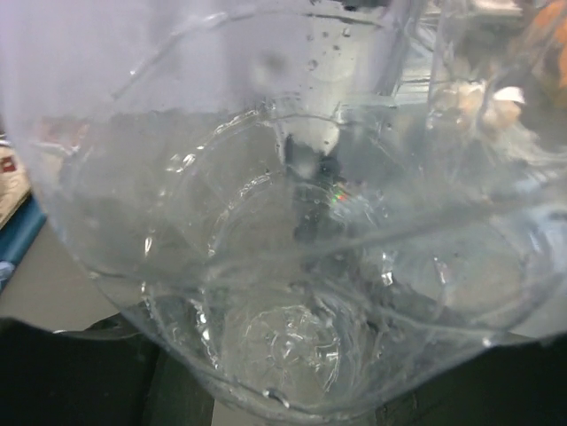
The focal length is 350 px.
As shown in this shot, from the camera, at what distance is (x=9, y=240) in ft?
1.729

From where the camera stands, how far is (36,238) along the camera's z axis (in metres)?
0.542

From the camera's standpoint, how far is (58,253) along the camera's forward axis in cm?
53.1

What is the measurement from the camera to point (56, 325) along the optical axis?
1.533 ft

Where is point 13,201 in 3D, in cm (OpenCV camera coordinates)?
(-44.8, -2.0, 55.9)

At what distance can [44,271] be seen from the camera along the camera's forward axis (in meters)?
0.512

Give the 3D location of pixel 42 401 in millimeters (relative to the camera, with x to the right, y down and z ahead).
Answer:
(-21, 16, 30)

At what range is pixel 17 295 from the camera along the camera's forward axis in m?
0.486

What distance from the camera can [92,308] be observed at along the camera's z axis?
1.592 ft

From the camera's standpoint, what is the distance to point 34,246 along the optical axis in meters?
0.534

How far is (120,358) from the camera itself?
0.104ft

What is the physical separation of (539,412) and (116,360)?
3.7 cm

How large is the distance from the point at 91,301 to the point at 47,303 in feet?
0.196

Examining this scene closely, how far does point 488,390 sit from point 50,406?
3.8 cm

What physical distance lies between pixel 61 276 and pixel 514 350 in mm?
601

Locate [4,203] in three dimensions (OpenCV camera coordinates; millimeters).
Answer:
(-457, -16, 553)
